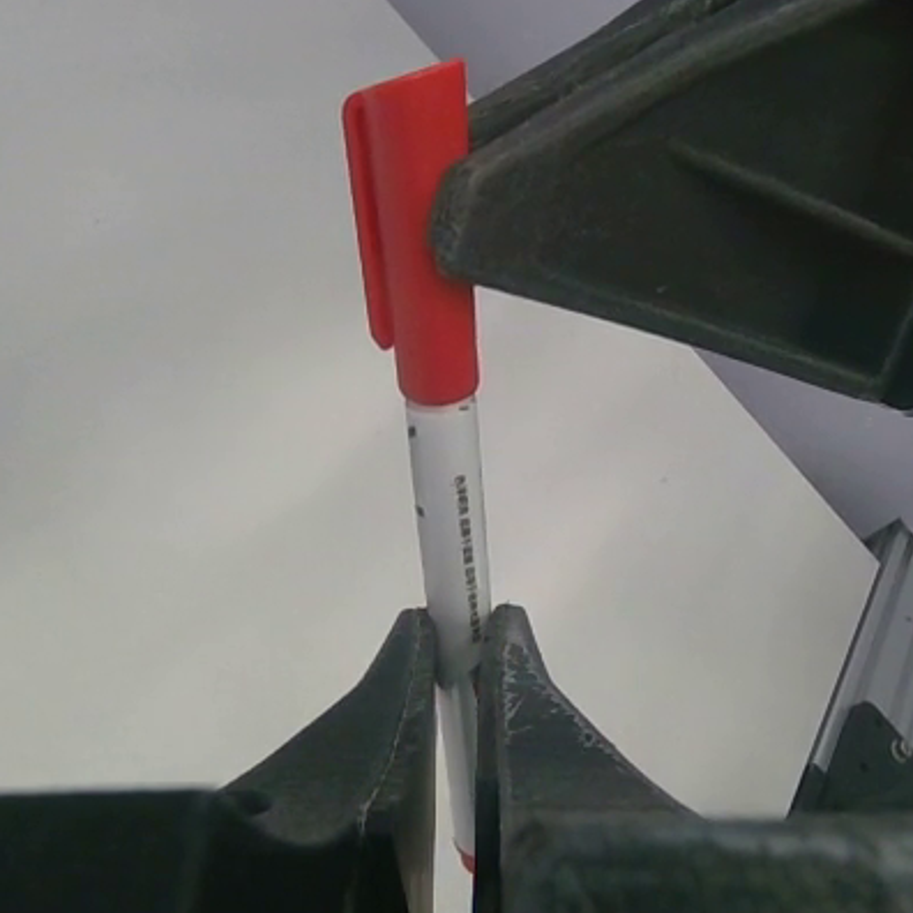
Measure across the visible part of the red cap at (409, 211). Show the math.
True size ≈ 4.0 cm
Edge pixels: (403, 77), (418, 402)
Size in pixels = √((418 - 403)² + (402 - 77)²) = 325 px
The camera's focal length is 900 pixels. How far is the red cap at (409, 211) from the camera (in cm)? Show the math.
Depth = focal length · true size / size in pixels = 900 · 4.0 / 325 = 11.1 cm
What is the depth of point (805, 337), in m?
0.140
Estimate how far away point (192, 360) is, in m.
0.407
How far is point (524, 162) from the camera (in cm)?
10.6
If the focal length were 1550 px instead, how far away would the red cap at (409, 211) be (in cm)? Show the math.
Depth = focal length · true size / size in pixels = 1550 · 4.0 / 325 = 19.1 cm
